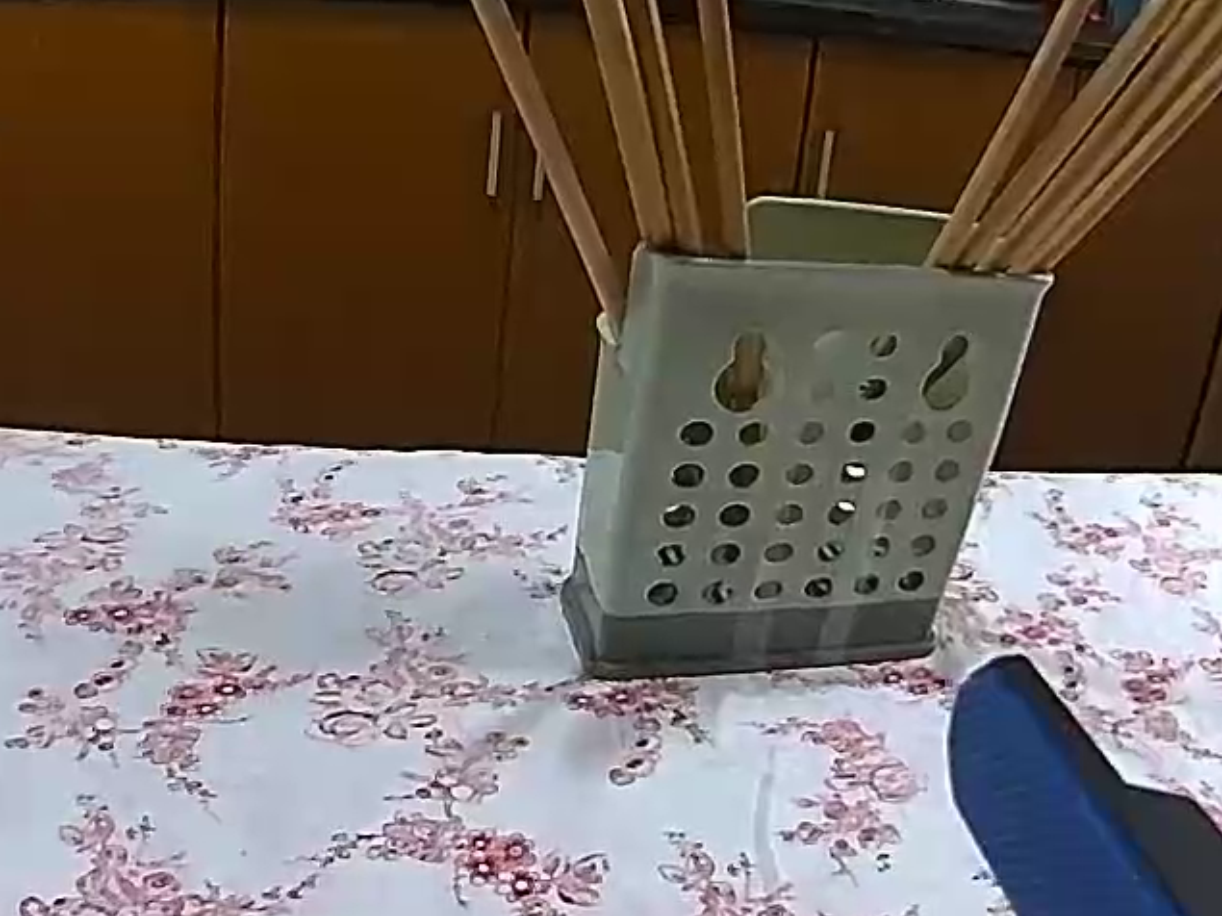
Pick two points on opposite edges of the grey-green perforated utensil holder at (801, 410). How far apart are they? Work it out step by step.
Physical span ≈ 15.5 cm
Edge pixels: (769, 669), (843, 205)
Span in the image = √((843 - 769)² + (669 - 205)²) = 470 px
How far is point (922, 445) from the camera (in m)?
0.351
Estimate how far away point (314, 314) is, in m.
1.552
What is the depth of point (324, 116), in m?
1.455
